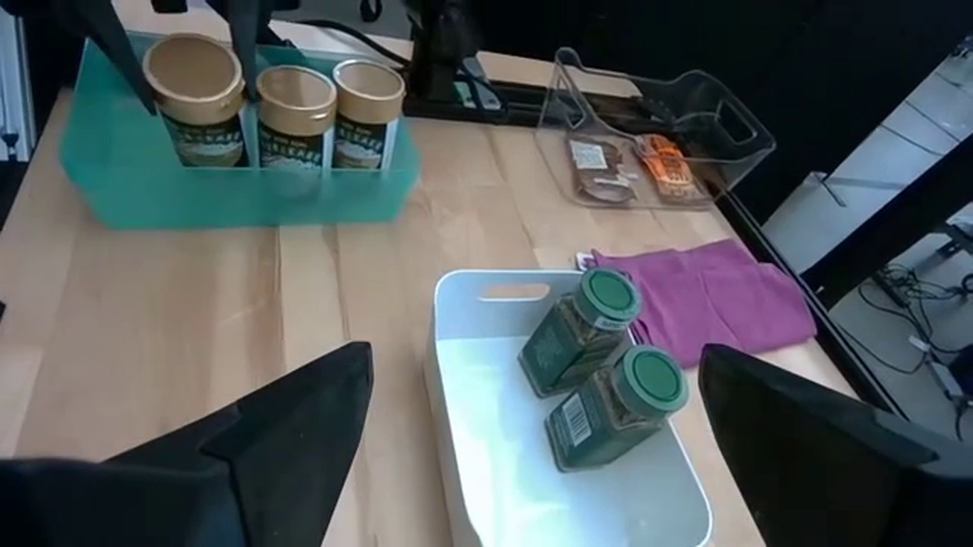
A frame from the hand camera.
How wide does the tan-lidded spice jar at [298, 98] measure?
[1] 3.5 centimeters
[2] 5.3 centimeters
[2] 5.3 centimeters
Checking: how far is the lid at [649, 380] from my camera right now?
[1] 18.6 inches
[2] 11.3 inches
[2] 11.3 inches
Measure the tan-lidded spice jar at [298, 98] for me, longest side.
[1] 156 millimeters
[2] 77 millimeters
[2] 77 millimeters
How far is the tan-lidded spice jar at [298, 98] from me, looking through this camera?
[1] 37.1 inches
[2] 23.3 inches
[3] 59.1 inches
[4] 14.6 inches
[4] 14.6 inches
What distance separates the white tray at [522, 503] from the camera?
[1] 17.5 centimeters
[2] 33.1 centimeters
[2] 33.1 centimeters
